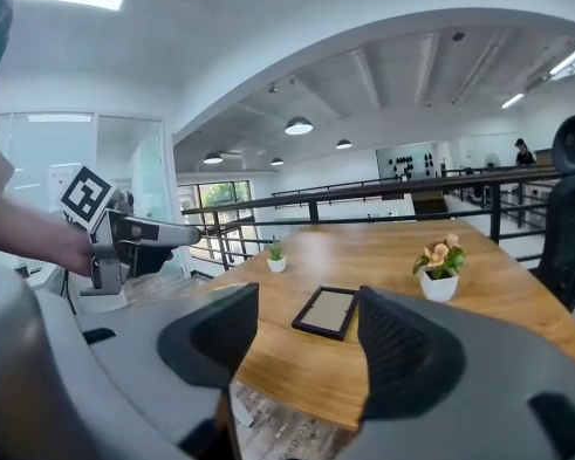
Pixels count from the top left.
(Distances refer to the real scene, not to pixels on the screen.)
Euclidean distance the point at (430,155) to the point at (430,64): 336 centimetres
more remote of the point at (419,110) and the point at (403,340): the point at (419,110)
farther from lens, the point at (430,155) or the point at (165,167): the point at (430,155)
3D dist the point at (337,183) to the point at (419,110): 357 centimetres
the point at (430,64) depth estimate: 192 centimetres
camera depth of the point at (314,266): 63 centimetres
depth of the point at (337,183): 581 centimetres
